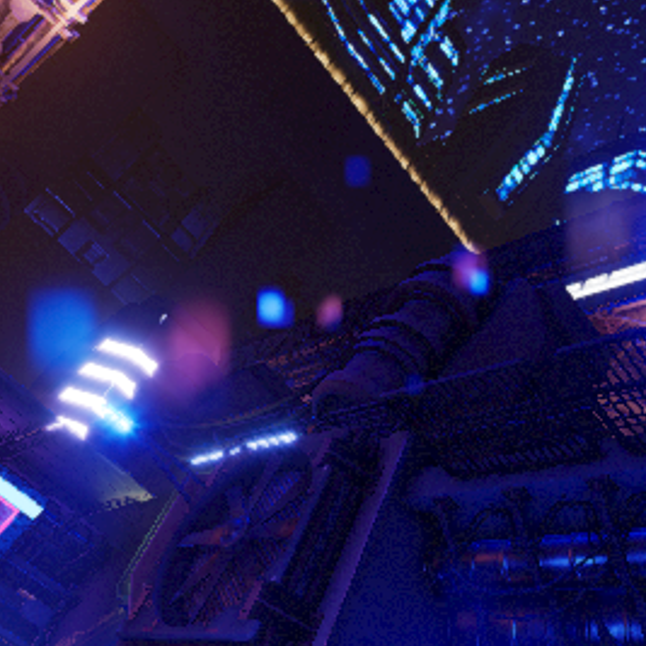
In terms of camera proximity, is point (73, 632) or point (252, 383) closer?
point (73, 632)

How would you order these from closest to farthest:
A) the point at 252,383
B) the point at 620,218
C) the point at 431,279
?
the point at 431,279 → the point at 252,383 → the point at 620,218

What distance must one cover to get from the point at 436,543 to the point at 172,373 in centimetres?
2495

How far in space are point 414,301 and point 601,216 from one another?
28391mm

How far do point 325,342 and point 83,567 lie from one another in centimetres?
3784

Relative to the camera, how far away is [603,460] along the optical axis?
1146 cm

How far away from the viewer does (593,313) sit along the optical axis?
148 ft

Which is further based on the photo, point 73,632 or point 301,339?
point 301,339

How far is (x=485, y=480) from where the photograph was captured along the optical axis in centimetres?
1298

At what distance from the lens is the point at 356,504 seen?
14012 millimetres

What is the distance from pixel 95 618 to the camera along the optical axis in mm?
29198

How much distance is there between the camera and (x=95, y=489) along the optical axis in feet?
97.0

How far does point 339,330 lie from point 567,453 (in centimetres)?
5586

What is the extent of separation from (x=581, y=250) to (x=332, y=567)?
140ft

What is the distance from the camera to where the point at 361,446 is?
14.4 m

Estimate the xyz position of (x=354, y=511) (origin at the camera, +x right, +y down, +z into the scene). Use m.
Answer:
(0.63, 3.34, 13.93)

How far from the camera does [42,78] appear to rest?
3207 inches

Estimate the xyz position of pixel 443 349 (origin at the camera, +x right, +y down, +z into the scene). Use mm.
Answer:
(3907, 810, 24142)

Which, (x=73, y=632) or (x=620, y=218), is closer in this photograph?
(x=73, y=632)

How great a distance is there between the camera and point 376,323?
2427 centimetres

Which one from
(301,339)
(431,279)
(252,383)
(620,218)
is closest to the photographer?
(431,279)

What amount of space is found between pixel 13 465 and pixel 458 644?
805 inches

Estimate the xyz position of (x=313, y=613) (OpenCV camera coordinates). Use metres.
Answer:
(-0.09, 4.68, 12.79)
